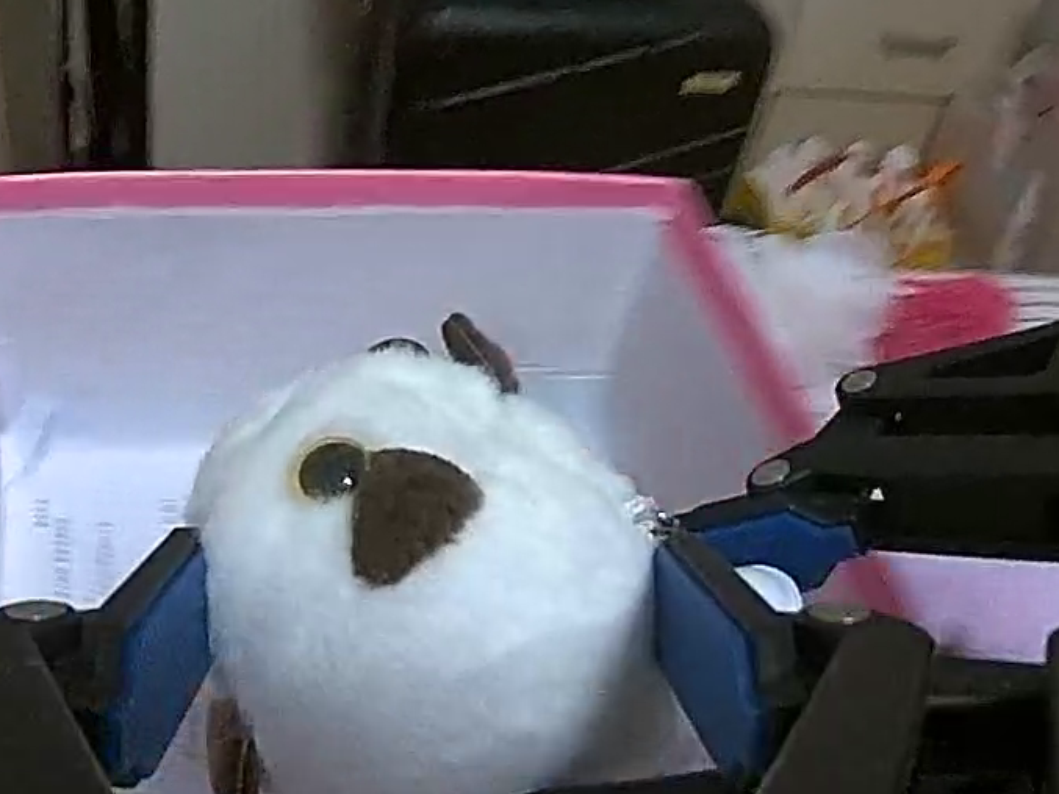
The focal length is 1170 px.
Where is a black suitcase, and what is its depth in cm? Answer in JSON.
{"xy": [479, 72], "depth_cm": 93.4}
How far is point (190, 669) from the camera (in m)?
0.133
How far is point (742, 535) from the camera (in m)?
0.184
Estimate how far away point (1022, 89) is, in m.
1.240
